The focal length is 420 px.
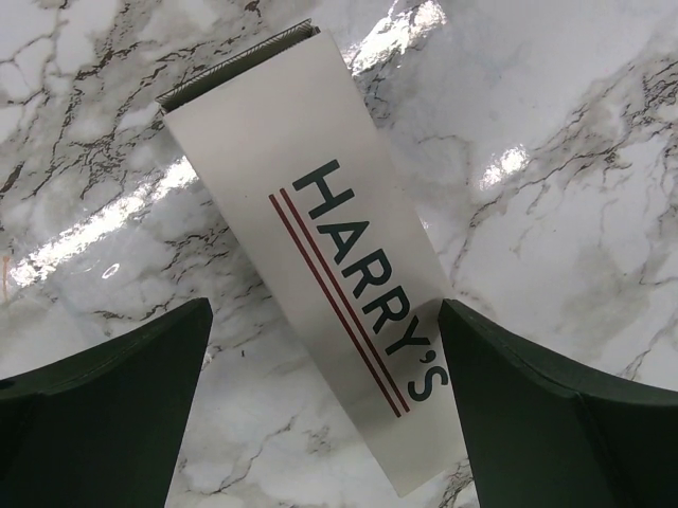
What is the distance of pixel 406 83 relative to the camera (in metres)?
0.16

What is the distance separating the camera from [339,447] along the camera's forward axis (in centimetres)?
19.6

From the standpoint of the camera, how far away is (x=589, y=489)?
0.07 metres

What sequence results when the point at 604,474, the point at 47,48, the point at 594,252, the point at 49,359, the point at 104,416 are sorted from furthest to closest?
the point at 594,252 > the point at 49,359 > the point at 47,48 > the point at 104,416 > the point at 604,474

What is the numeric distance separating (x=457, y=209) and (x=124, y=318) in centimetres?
14.4

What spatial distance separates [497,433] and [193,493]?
0.504 feet

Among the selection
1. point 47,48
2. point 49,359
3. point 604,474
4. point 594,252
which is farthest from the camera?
point 594,252

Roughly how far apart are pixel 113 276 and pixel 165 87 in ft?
0.24

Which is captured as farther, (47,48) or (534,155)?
(534,155)

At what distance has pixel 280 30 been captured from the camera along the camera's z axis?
15.0 cm

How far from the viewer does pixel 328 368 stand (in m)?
0.15

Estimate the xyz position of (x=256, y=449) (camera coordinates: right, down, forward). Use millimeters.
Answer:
(-39, 87, 189)

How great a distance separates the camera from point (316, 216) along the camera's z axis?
0.13 m

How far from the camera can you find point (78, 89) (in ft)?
0.47

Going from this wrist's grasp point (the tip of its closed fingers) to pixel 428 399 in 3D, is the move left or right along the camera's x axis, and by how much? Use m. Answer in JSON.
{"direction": "right", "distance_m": 0.039}

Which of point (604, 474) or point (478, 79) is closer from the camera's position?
point (604, 474)

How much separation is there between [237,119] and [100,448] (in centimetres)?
9.2

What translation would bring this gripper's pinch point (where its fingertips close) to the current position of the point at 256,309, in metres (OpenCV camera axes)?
(-0.029, 0.002, 0.024)

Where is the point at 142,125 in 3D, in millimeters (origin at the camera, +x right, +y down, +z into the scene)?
(-72, -49, 150)

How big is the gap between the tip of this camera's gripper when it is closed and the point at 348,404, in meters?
0.04

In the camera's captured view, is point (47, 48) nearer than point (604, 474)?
No

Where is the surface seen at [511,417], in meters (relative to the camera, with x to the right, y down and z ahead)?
(0.037, 0.035, 0.090)

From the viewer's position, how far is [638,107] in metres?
0.18

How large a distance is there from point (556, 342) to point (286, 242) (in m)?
0.15

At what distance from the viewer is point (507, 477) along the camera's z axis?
92mm

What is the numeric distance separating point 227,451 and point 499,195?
167 millimetres

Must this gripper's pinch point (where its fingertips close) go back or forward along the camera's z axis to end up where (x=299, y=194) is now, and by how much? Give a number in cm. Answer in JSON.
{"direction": "back", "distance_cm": 1.8}
